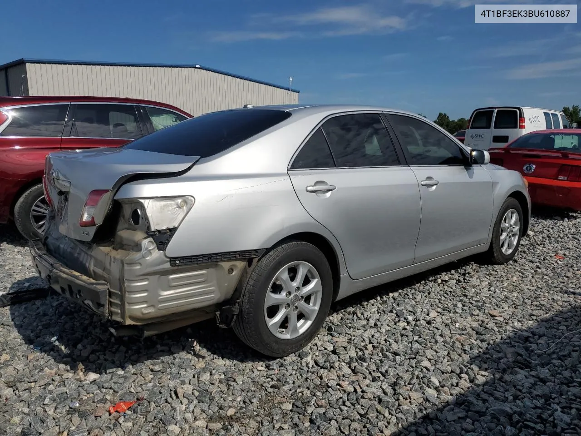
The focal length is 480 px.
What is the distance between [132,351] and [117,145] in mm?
3893

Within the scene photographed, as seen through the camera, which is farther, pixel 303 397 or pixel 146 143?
pixel 146 143

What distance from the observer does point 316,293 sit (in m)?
3.23

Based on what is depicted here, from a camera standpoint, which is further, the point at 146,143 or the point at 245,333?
the point at 146,143

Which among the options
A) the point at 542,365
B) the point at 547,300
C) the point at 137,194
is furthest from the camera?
the point at 547,300

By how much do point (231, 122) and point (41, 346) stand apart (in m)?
2.03

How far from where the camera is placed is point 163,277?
2.53m

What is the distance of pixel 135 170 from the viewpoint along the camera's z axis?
2.59 m

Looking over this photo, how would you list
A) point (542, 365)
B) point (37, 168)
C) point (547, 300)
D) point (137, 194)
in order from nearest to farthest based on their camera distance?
point (137, 194), point (542, 365), point (547, 300), point (37, 168)

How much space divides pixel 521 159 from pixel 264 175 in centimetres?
619

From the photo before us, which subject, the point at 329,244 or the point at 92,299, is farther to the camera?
the point at 329,244

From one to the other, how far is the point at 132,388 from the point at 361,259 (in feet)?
5.67

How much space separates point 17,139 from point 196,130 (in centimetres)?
317

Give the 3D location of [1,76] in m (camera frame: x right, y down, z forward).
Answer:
(-14.62, -7.15, 24.42)

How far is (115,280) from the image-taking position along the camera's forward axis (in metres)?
2.53

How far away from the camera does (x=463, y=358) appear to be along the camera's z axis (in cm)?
321

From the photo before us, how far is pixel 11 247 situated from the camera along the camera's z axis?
19.0 ft

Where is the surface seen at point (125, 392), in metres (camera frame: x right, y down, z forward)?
(-0.95, 1.00, 2.78)

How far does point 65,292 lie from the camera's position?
281cm

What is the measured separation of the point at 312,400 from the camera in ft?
8.97

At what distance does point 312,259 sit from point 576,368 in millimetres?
1813

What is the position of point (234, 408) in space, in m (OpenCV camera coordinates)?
(-0.31, 1.05, 2.66)

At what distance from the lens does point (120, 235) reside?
2586mm
